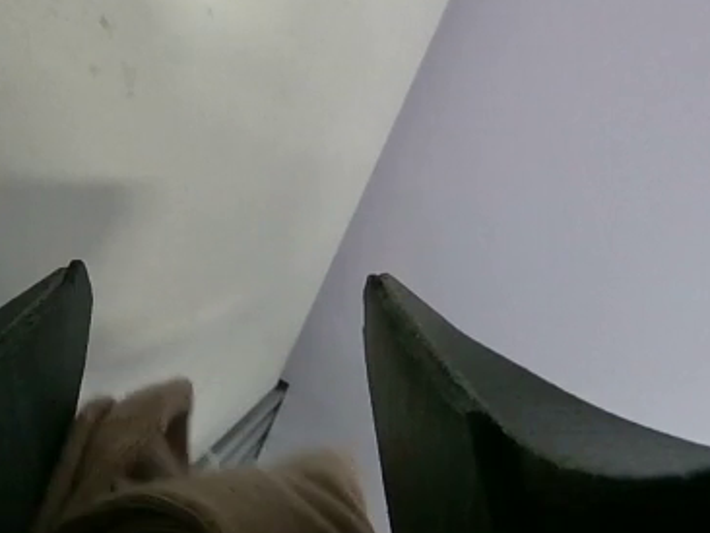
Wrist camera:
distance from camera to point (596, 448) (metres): 0.071
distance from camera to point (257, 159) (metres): 0.275
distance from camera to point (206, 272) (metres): 0.281
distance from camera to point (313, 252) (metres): 0.482
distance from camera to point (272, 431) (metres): 0.655
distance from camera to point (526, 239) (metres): 0.597
